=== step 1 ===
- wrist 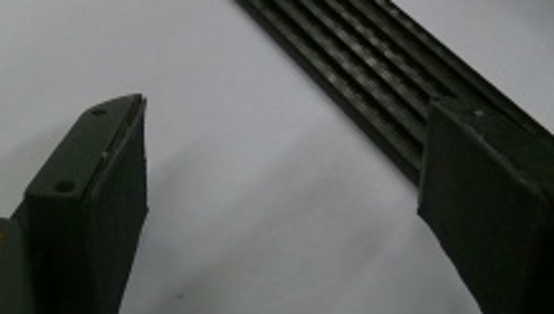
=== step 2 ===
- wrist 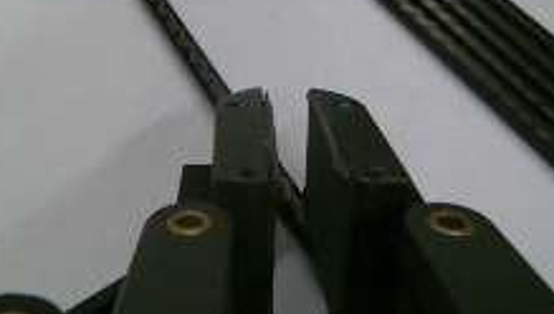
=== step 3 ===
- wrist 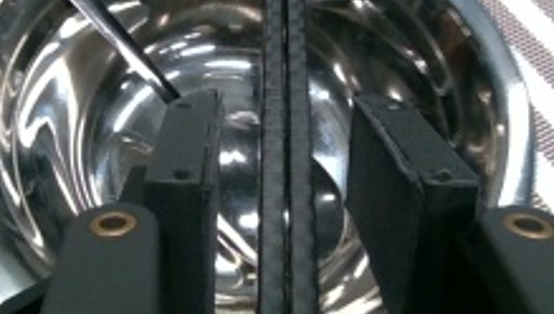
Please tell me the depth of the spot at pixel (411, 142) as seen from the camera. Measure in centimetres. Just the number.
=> 8.6
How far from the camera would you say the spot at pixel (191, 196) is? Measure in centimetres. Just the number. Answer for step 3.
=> 7.4
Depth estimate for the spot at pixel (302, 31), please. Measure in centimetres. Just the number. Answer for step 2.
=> 13.2
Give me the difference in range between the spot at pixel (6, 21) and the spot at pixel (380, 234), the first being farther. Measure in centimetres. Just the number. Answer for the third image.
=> 4.1
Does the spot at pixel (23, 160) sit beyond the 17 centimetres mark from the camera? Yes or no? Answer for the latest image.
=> No.
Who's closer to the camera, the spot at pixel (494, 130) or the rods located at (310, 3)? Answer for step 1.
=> spot at pixel (494, 130)
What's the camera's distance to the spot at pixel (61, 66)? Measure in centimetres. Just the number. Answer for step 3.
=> 14.7
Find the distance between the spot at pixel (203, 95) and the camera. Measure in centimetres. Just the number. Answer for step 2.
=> 12.1
